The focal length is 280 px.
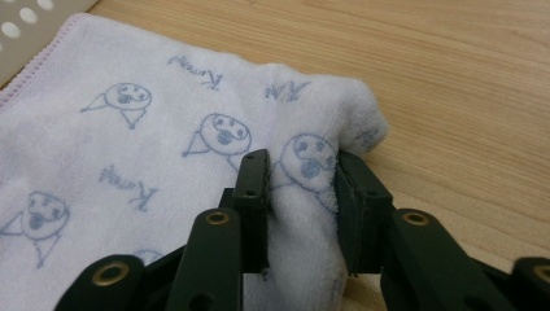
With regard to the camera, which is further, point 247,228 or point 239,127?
point 239,127

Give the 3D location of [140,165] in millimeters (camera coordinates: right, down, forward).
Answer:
(-45, 3, 94)

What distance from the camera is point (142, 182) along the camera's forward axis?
0.091m

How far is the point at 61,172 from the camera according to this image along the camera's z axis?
95mm

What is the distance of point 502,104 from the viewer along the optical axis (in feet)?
0.414

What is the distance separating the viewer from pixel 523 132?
0.118 metres

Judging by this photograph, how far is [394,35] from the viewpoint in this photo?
15.6 centimetres

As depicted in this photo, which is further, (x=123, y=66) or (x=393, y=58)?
(x=393, y=58)

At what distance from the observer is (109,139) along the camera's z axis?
0.099 meters

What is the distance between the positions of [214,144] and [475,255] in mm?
100

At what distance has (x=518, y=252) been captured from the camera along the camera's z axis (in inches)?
3.88

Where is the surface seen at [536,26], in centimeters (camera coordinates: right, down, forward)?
(13.4, -6.6, 14.3)

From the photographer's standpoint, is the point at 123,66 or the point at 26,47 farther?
the point at 26,47

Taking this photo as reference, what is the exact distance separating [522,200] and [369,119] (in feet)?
0.245

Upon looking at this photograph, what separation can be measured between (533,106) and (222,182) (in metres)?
0.138

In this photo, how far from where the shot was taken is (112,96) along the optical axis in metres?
0.109

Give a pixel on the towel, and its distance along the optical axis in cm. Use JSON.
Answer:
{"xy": [130, 149], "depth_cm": 9.7}

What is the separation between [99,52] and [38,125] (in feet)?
0.138
